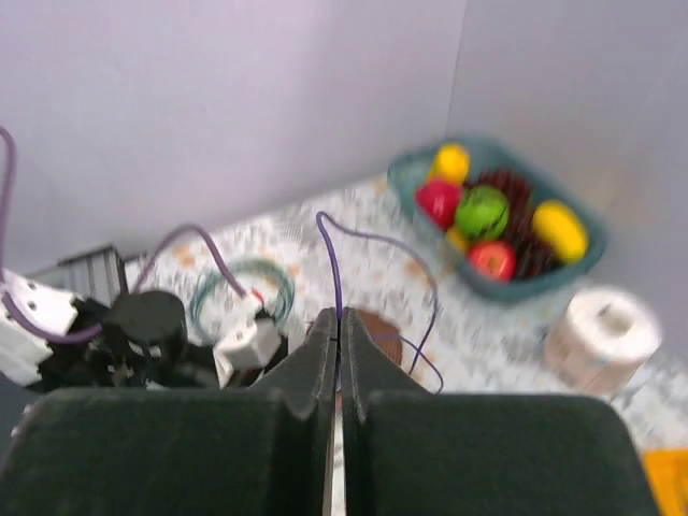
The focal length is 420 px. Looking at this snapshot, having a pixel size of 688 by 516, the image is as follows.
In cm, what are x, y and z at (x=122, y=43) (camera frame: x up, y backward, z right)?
(29.8, -56.8, -30.3)

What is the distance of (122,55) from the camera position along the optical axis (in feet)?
1.897

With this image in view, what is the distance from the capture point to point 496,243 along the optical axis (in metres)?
0.666

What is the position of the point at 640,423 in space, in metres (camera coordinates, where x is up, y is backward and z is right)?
(-0.212, -0.553, 0.392)

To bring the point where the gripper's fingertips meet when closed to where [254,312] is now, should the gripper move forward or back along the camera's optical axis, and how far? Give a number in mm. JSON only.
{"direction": "forward", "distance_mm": 263}

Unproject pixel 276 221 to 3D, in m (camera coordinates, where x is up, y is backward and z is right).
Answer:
(0.079, -0.821, -0.131)

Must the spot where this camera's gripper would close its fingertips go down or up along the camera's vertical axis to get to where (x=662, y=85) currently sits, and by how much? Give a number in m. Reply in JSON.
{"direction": "up", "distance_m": 0.243}

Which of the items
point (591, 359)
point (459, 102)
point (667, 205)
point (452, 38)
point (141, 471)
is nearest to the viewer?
point (141, 471)

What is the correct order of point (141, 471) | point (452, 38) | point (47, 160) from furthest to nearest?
point (452, 38), point (47, 160), point (141, 471)

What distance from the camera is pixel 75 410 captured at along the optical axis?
0.109ft

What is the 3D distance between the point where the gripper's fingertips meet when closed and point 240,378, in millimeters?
287

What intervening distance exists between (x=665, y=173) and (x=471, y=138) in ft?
1.166

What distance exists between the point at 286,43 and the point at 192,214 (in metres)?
0.354

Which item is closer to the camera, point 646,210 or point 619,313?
point 619,313

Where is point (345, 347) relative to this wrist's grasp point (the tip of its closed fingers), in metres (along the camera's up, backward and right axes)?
(-0.002, 0.045, 0.002)

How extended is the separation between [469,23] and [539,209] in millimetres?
376

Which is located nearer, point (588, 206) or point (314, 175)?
point (588, 206)

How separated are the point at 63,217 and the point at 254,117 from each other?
14.18 inches

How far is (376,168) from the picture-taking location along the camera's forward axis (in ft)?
3.109

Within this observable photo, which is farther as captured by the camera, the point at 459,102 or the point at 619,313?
the point at 459,102

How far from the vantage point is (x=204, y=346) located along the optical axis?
45.0 cm

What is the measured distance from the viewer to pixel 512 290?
1.968ft

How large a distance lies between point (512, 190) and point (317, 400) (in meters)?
0.744

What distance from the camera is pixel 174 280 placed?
2.411 feet

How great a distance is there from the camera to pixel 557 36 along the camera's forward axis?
633 millimetres

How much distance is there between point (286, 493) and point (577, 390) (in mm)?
638

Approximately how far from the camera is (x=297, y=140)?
802 mm
